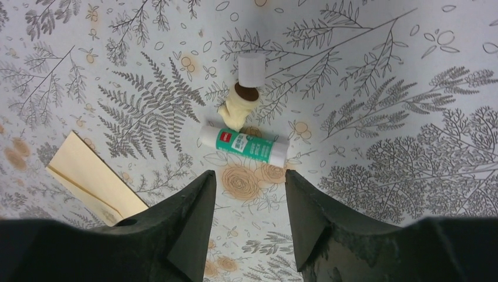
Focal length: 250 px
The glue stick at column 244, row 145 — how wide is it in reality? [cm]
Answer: Approx. 1.8 cm.
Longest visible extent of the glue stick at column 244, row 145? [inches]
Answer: Approx. 3.0 in.
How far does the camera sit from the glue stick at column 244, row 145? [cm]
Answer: Approx. 21.0 cm.
